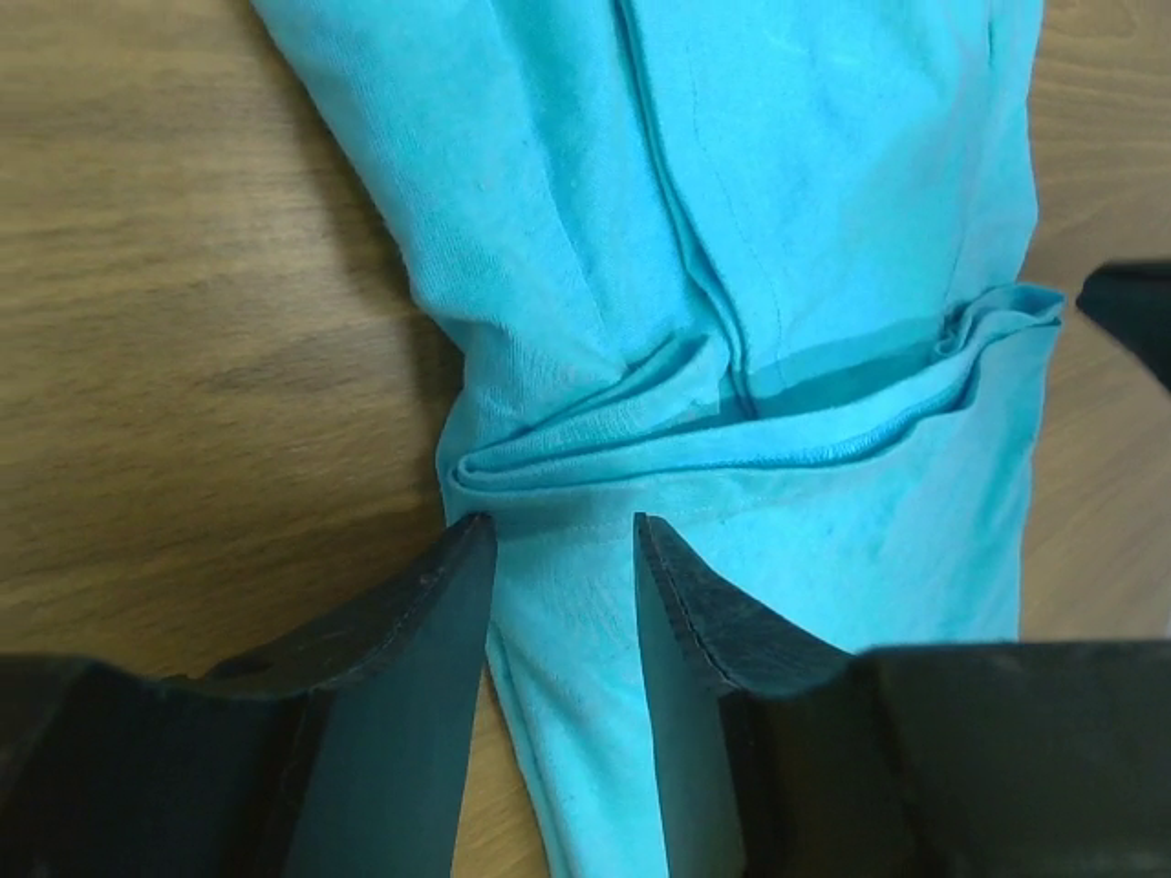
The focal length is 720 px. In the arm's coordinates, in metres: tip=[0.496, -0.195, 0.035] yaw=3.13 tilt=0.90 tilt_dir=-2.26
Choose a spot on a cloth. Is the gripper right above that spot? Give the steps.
Cloth: at (714, 238)
Spot straight below the gripper: (554, 523)
Offset right in the image ≈ 0.041 m
Offset up in the image ≈ 0.058 m
Image right, in the arm's axes = (cos(yaw), sin(yaw)) = (cos(3.13), sin(3.13)) = (-1.000, 0.012)
Image up, in the arm's axes = (-sin(yaw), cos(yaw)) = (-0.012, -1.000)
Move = offset right × image right + offset up × image up = 0.041 × (-1.000, 0.012) + 0.058 × (-0.012, -1.000) = (-0.042, -0.058) m
Target = tip + move = (0.496, -0.195) + (-0.042, -0.058) = (0.454, -0.253) m
Length of the move = √((-0.042)² + (-0.058)²) = 0.072 m
Lined up (within 0.02 m)? 0.072 ≥ 0.02, so no
